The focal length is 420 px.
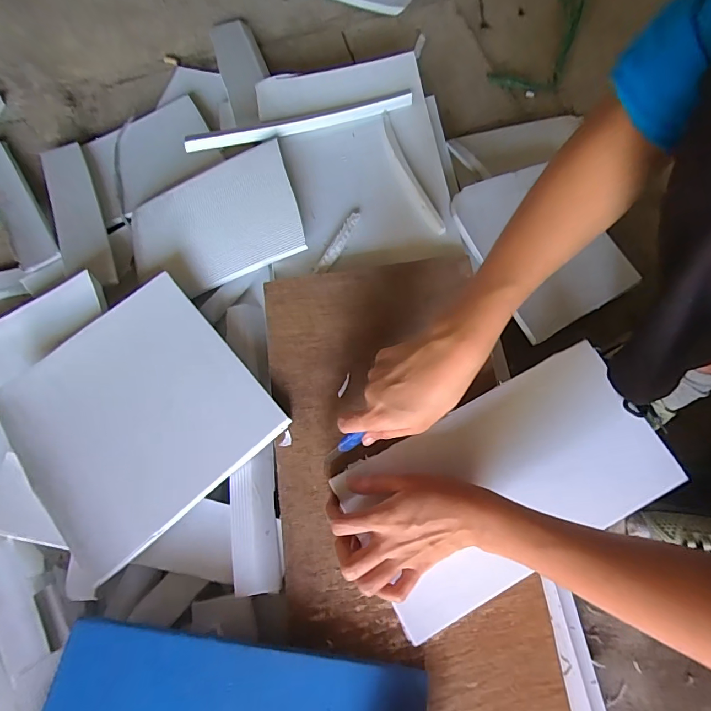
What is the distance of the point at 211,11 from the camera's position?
70.7 cm

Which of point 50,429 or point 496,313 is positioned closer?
point 496,313

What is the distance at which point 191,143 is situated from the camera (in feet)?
1.671

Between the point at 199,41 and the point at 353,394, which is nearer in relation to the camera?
the point at 353,394

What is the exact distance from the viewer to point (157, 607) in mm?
394

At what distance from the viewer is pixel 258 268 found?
0.475m

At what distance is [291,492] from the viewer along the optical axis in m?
0.400

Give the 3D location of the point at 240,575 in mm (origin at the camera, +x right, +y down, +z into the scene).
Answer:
(-101, 193, 370)

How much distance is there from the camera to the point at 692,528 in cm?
39.4

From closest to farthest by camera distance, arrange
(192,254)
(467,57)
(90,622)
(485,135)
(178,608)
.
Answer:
1. (90,622)
2. (178,608)
3. (192,254)
4. (485,135)
5. (467,57)

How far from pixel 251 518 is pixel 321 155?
1.400 ft

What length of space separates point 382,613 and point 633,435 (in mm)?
281

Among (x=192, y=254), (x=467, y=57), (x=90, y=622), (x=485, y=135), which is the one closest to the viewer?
(x=90, y=622)

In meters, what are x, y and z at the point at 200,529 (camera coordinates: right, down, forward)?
(-0.144, 0.162, 0.393)

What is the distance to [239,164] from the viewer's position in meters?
0.508

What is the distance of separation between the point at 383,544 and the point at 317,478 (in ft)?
0.299

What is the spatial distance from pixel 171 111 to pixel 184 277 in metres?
0.313

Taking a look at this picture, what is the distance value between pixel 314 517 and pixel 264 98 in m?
0.541

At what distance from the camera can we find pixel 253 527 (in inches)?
15.17

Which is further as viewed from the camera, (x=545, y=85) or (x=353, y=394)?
(x=545, y=85)

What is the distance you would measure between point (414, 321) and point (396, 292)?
0.037 meters

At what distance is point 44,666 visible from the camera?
1.102ft

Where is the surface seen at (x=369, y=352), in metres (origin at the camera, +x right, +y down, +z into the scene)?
(0.014, -0.003, 0.432)
